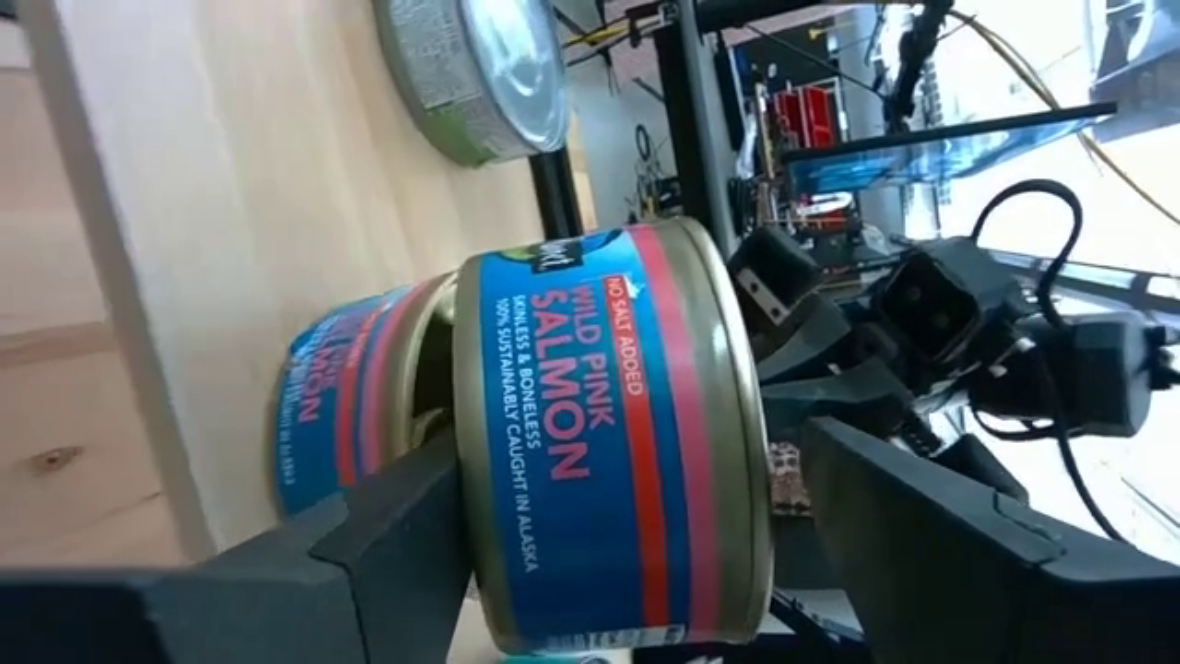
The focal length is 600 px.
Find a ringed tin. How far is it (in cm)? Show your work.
Location: (613, 430)
Endpoints: (462, 461), (762, 424)
Apparent size = √((762 - 462)² + (461 - 424)²) = 302 px
Actual size ≈ 4.5 cm
Depth = focal length × actual size / apparent size = 600 × 4.5 / 302 = 8.9 cm
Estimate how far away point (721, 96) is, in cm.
115.4
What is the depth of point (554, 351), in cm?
9.3
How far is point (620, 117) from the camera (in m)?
3.375
